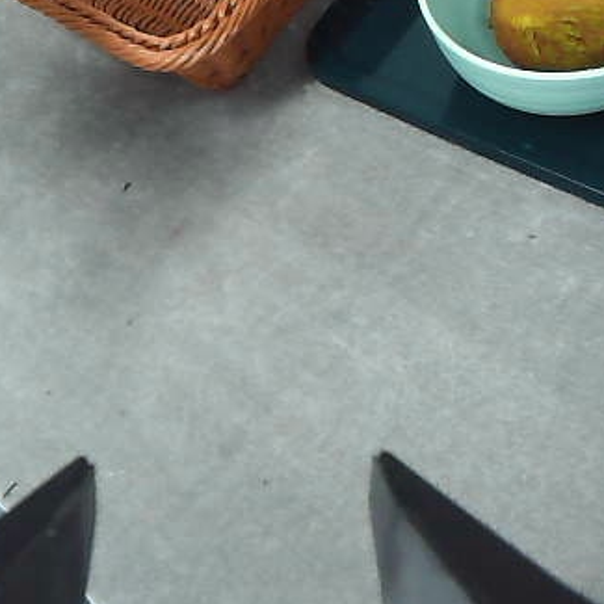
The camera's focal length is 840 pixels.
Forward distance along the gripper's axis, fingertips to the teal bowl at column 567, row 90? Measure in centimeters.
21.4 centimeters
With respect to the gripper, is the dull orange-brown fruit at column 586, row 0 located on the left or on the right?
right
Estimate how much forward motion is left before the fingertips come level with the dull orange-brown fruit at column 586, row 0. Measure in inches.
9.5 inches
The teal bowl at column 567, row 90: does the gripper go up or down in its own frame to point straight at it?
up
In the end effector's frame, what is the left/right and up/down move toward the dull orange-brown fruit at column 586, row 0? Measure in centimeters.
right by 13.9 centimeters; up by 5.6 centimeters
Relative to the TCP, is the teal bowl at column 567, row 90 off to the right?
yes
